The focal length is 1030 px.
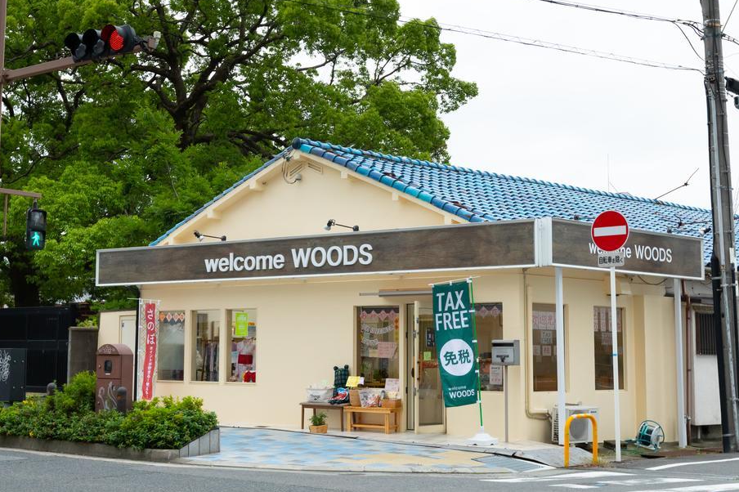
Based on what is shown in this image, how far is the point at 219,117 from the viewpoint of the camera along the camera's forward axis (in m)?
32.3

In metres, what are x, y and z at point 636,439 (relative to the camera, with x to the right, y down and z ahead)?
(4.74, 3.43, 18.30)

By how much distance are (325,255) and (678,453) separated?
7.23 metres

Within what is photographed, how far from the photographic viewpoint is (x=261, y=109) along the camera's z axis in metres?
32.6

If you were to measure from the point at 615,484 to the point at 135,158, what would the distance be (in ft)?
66.8

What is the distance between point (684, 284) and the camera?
768 inches

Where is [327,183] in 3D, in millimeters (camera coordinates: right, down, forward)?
(-849, -1264, 20828)

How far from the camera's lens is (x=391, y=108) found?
31.8 m

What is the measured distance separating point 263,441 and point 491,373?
407 cm

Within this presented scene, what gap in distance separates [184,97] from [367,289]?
1592cm

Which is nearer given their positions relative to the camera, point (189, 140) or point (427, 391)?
point (427, 391)

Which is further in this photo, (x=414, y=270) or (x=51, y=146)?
(x=51, y=146)

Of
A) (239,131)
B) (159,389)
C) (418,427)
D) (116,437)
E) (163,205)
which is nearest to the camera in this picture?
(116,437)

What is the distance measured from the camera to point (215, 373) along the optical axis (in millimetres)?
22040

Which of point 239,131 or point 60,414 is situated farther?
point 239,131

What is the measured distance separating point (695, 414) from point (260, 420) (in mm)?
8503

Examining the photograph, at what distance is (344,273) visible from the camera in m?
19.0

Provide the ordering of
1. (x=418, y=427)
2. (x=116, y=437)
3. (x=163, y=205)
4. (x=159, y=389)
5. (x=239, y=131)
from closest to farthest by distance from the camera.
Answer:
(x=116, y=437) → (x=418, y=427) → (x=159, y=389) → (x=163, y=205) → (x=239, y=131)

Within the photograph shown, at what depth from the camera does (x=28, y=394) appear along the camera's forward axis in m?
26.3

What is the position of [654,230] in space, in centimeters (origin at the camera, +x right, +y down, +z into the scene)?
(566, -32, 2038)

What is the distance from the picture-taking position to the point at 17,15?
29.2 metres

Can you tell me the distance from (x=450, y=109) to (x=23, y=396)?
17.8 metres

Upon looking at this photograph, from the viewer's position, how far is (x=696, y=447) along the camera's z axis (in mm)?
18982
